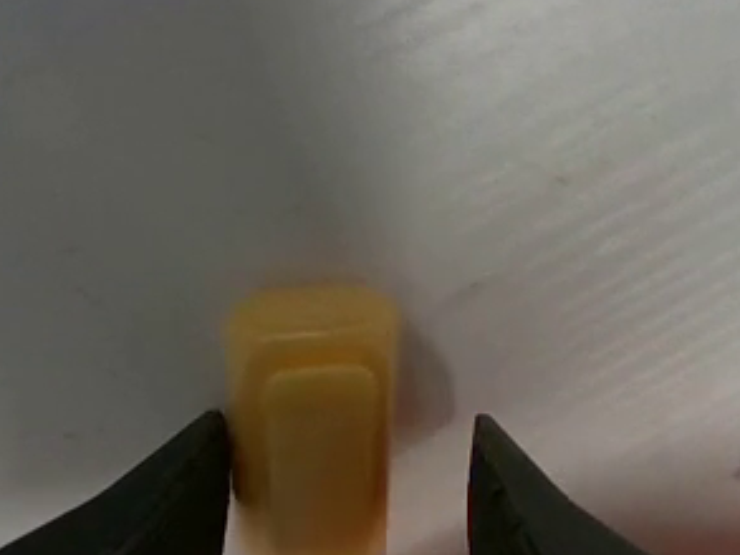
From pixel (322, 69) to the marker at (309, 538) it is 66 mm.
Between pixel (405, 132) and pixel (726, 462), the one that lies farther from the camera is pixel (726, 462).
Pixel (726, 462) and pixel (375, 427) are 75 mm apart.
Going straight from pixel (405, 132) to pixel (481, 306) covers 31 mm.
